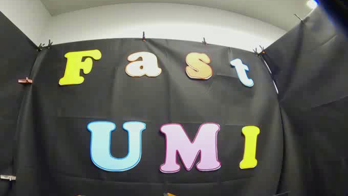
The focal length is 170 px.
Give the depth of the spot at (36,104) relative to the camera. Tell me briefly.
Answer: 0.862 m or so.
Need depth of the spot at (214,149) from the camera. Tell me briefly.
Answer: Looks like 0.979 m.
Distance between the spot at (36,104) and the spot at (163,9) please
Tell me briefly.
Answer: About 1.697 m.
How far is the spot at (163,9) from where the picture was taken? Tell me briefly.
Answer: The camera is 1.696 m from the spot at (163,9).
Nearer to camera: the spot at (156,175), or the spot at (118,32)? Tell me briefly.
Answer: The spot at (156,175) is nearer the lens.
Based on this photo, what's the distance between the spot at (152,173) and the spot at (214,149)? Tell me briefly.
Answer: Close to 0.409 m.
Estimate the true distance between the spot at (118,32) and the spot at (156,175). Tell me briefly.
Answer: ~1.435 m
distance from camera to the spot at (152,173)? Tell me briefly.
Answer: That's 0.855 m.
